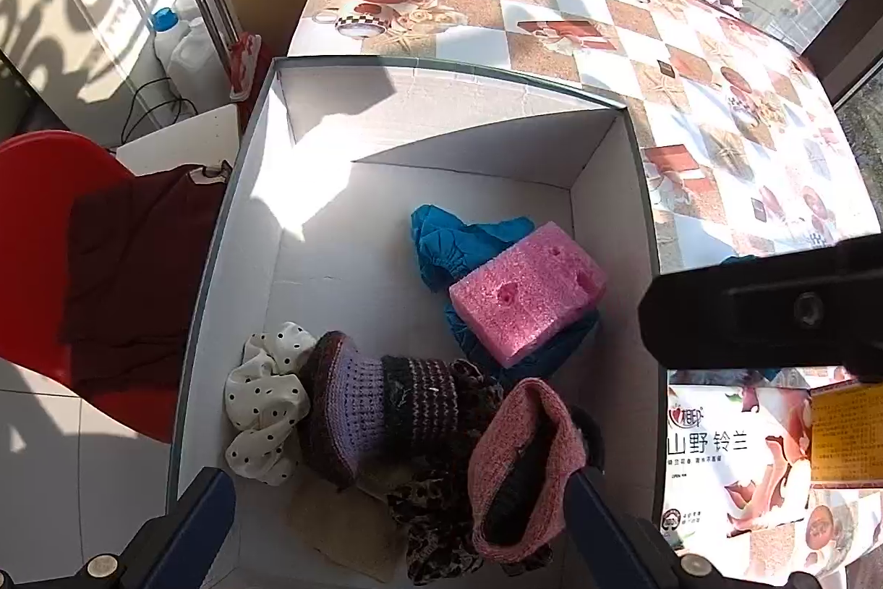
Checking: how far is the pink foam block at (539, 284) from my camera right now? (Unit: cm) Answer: Its depth is about 20.9 cm.
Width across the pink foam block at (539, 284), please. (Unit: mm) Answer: 49 mm, roughly.
